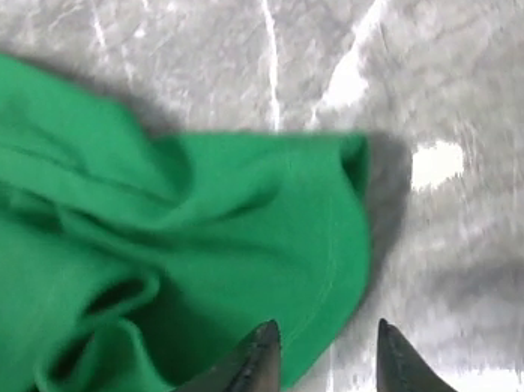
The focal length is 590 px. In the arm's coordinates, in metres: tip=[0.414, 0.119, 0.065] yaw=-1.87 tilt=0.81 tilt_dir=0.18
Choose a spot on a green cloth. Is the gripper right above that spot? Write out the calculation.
Green cloth: at (59, 263)
Where the gripper would land: (399, 296)
Offset right in the image ~ -0.122 m
Offset up in the image ~ 0.006 m
Image right, in the arm's axes = (cos(yaw), sin(yaw)) = (cos(-1.87), sin(-1.87)) = (-0.295, -0.956)
Image up, in the arm's axes = (-sin(yaw), cos(yaw)) = (0.956, -0.295)
Move = offset right * image right + offset up * image up = -0.122 * (-0.295, -0.956) + 0.006 * (0.956, -0.295) = (0.042, 0.115) m
Target = tip + move = (0.414, 0.119) + (0.042, 0.115) = (0.456, 0.234) m
Length of the move = sqrt(0.042**2 + 0.115**2) = 0.122 m
Lined up (within 0.02 m)? 0.122 >= 0.02, so no
